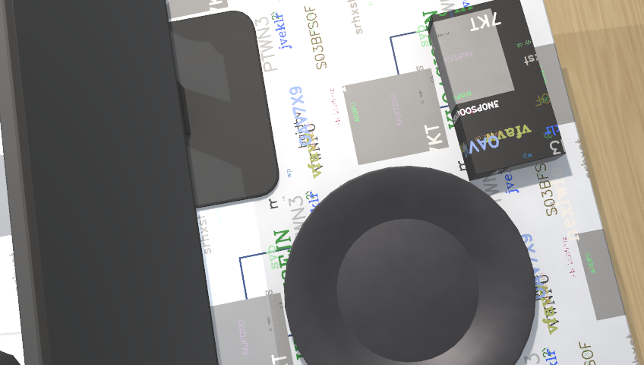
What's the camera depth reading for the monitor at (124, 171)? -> 464 mm
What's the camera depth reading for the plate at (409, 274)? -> 739 mm
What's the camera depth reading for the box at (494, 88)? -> 728 mm
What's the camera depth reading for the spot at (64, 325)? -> 328 mm
